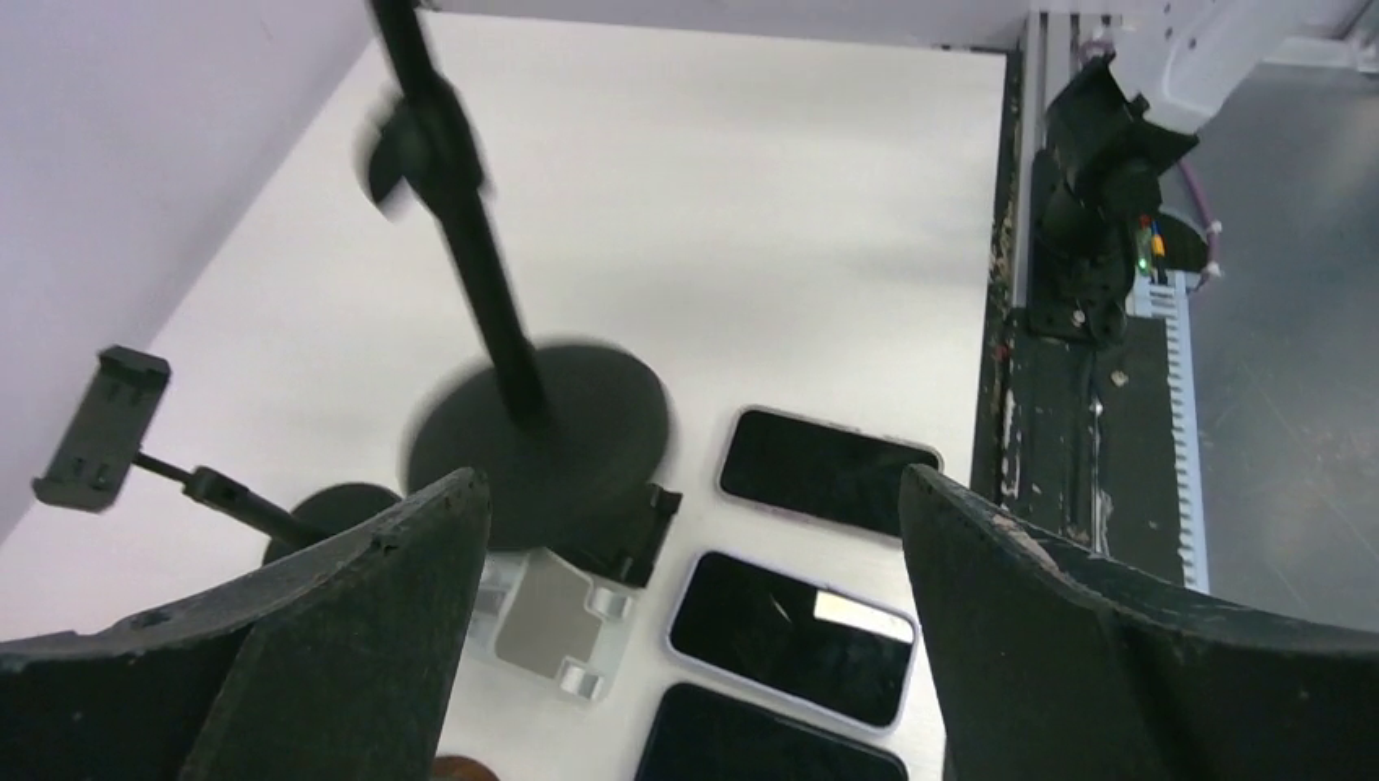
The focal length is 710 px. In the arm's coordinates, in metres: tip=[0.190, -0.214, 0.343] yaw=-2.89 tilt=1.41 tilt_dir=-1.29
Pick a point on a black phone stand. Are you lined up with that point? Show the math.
Black phone stand: pixel (98, 454)
Where the gripper would land if lowered straight down: (764, 686)
Gap right in the picture ≈ -0.284 m
Gap up in the picture ≈ 0.074 m
Picture right, in the arm's axes = (cos(yaw), sin(yaw)) = (cos(-2.89), sin(-2.89)) = (-0.969, -0.249)
Picture up, in the arm's axes = (-sin(yaw), cos(yaw)) = (0.249, -0.969)
Move = gap right × picture right + gap up × picture up = -0.284 × (-0.969, -0.249) + 0.074 × (0.249, -0.969) = (0.294, -0.001) m
New position = tip + move = (0.190, -0.214) + (0.294, -0.001) = (0.484, -0.215) m
Length of the move = √(0.294² + (-0.001)²) = 0.294 m
Lined up (within 0.02 m)? 0.294 ≥ 0.02, so no
